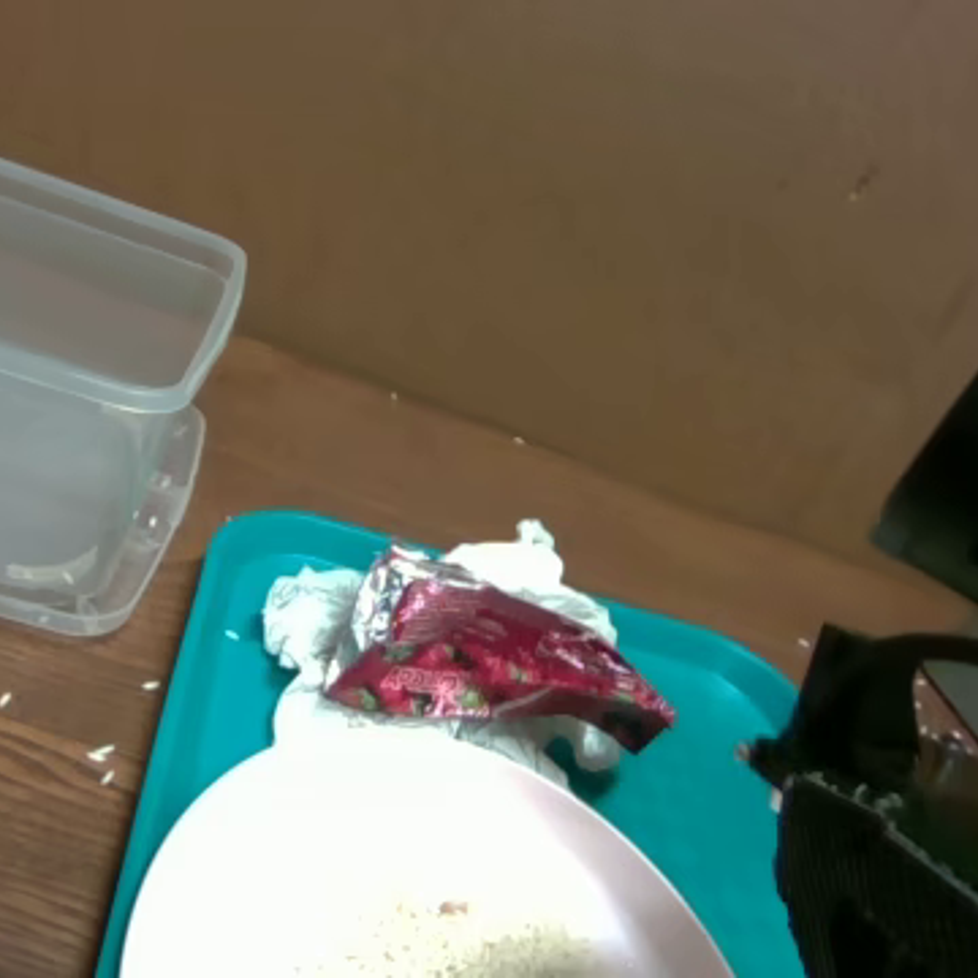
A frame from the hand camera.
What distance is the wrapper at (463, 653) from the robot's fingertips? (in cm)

24.6 cm

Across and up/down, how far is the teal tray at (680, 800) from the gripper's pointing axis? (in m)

Right by 0.131 m and down by 0.201 m

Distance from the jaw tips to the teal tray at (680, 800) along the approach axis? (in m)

0.199 m

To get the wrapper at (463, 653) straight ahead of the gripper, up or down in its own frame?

Down

